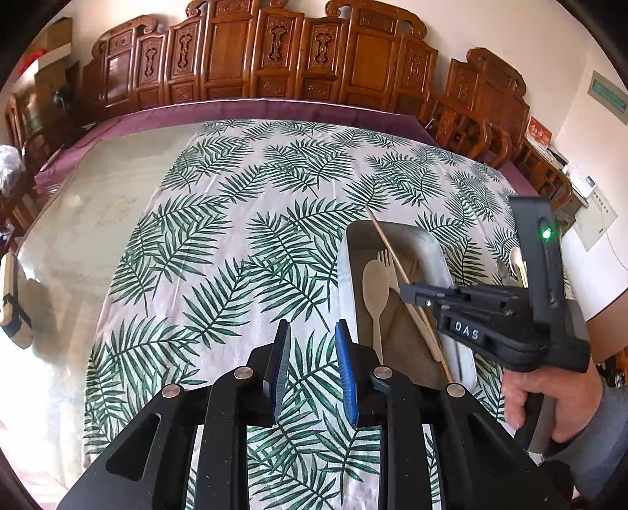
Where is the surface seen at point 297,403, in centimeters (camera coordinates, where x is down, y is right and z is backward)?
(12.8, -1.5, -20.0)

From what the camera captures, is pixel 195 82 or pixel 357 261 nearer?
pixel 357 261

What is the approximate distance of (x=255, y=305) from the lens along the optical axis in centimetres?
25.2

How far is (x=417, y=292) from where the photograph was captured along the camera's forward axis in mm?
209

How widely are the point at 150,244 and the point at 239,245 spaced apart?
13.2 centimetres

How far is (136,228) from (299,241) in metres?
0.25

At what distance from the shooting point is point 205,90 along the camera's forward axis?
0.89 m

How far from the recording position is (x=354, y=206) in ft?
1.19

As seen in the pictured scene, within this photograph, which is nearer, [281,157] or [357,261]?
[357,261]

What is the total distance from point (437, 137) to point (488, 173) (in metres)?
0.45

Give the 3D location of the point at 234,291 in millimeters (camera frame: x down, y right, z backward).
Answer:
(27, -88, -257)

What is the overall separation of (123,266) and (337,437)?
326 mm

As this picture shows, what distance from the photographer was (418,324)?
254mm

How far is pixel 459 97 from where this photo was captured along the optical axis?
918 millimetres

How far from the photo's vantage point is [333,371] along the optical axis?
22.3 centimetres

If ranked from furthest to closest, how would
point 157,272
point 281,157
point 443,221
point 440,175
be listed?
1. point 440,175
2. point 281,157
3. point 443,221
4. point 157,272

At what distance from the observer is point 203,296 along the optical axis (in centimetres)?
24.8

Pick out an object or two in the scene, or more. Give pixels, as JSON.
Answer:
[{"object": "table", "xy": [98, 196]}]
